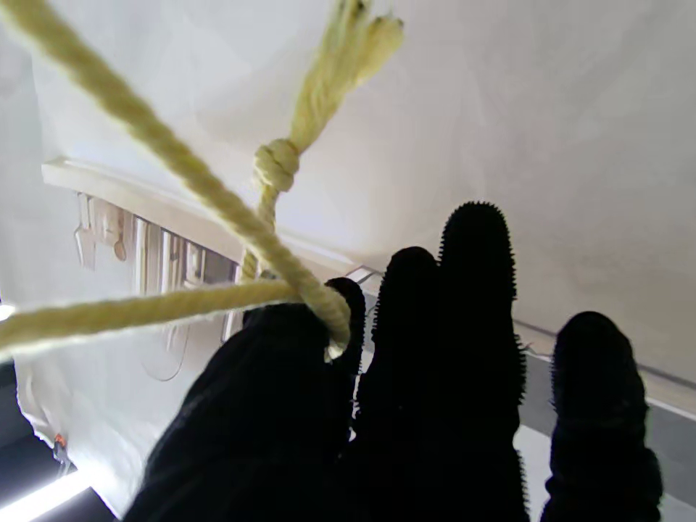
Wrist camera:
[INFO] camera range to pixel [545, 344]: 20.3 centimeters
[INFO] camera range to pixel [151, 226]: 43.2 centimeters
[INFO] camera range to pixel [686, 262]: 15.7 centimeters
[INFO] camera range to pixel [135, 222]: 44.7 centimeters
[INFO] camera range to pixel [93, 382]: 58.0 centimeters
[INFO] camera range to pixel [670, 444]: 16.5 centimeters
